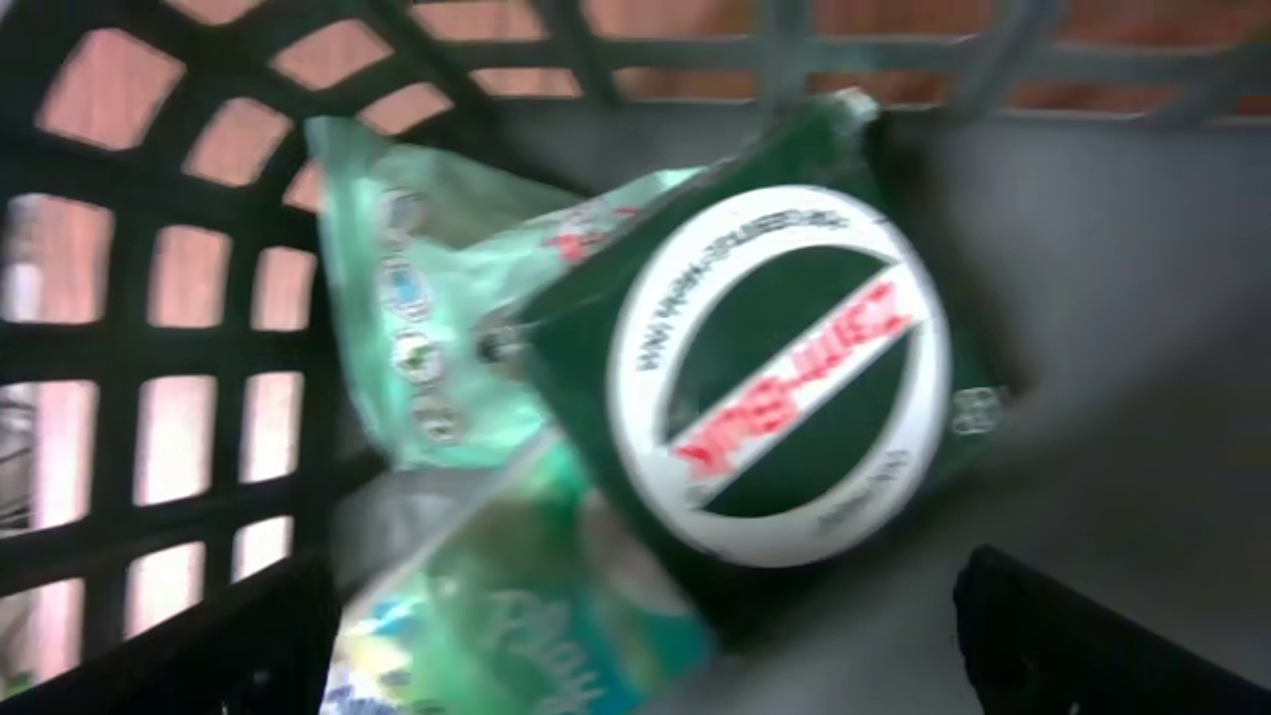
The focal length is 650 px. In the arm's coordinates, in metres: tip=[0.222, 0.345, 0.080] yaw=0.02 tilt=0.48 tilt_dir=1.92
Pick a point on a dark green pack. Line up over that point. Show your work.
Dark green pack: pixel (779, 378)
Spot straight below the gripper: (678, 496)
Error right in the image: about 0.022 m
Error up in the image: about 0.031 m
Image right, in the arm's axes = (cos(yaw), sin(yaw)) = (cos(0.02), sin(0.02)) = (1.000, 0.020)
Image up, in the arm's axes = (-sin(yaw), cos(yaw)) = (-0.020, 1.000)
Move = error right * image right + error up * image up = 0.022 * (1.000, 0.020) + 0.031 * (-0.020, 1.000) = (0.021, 0.031) m
New position = tip + move = (0.222, 0.345) + (0.021, 0.031) = (0.243, 0.376) m
Distance to move = sqrt(0.021^2 + 0.031^2) = 0.037 m
Already lined up (within 0.02 m)? 0.037 >= 0.02, so no
